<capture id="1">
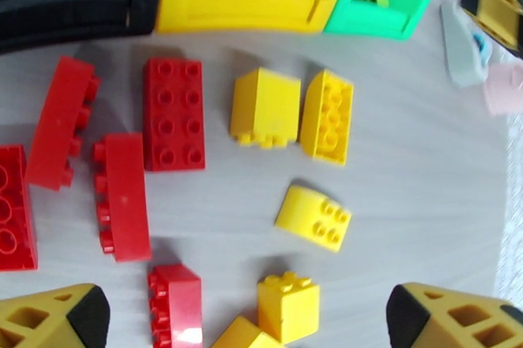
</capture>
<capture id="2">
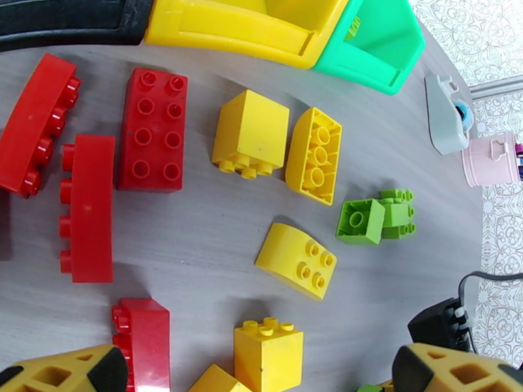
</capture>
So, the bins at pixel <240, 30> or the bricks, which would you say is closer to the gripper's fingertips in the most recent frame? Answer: the bricks
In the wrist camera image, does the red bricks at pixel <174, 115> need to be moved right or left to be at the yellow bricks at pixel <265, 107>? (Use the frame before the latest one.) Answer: right
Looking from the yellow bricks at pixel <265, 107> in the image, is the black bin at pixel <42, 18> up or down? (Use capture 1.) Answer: up
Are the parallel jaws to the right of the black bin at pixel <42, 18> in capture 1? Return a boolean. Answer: true
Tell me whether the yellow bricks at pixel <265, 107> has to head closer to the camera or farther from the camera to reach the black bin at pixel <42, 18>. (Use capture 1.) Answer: closer
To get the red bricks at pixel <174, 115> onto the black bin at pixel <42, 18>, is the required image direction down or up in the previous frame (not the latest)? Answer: up
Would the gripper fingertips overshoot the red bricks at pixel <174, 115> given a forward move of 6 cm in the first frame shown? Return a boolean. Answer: false
